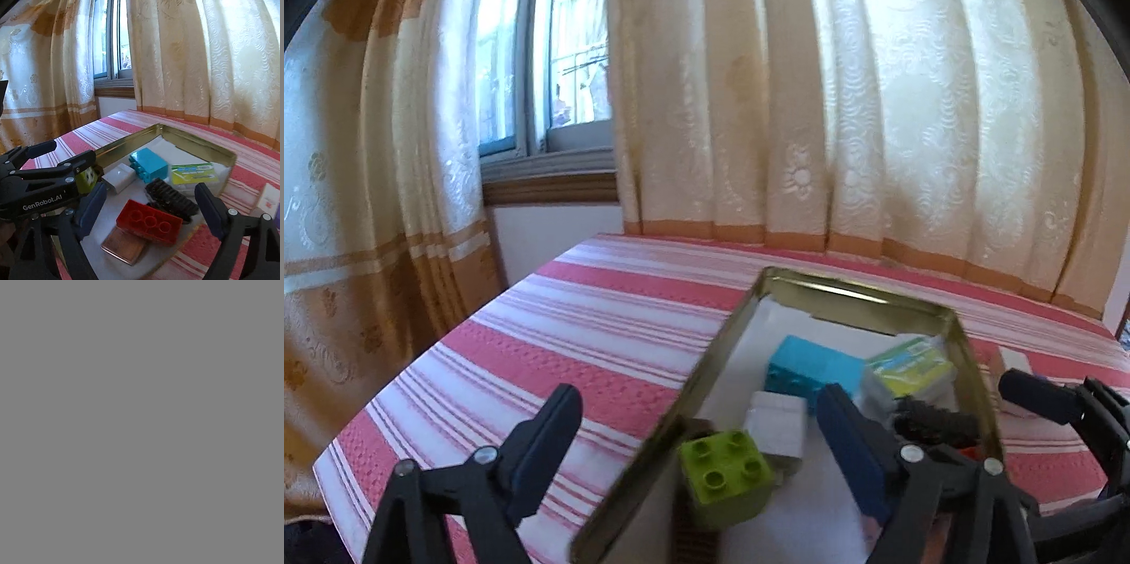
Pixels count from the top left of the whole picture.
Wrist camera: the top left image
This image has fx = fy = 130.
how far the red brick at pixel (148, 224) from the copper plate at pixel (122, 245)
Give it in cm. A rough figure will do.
4 cm
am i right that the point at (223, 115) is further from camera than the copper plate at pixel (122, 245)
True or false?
true
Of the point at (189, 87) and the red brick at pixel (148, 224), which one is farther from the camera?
the point at (189, 87)
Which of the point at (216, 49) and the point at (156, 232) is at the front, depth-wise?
the point at (156, 232)
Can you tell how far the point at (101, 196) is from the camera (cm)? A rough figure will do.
10 cm
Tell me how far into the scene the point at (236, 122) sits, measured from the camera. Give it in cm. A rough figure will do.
35 cm
